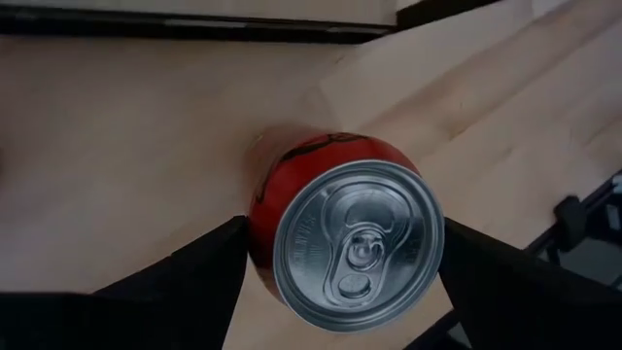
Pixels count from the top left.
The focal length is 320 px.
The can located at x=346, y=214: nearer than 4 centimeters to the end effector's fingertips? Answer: yes
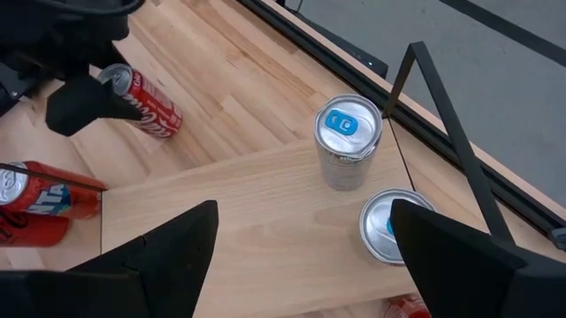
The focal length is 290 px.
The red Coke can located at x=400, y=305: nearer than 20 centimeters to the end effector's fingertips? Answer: no
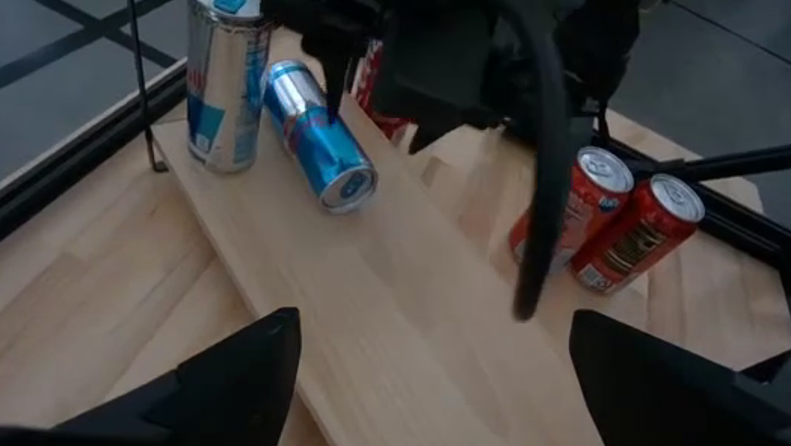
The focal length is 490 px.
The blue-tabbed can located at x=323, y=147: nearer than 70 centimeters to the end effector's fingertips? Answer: yes
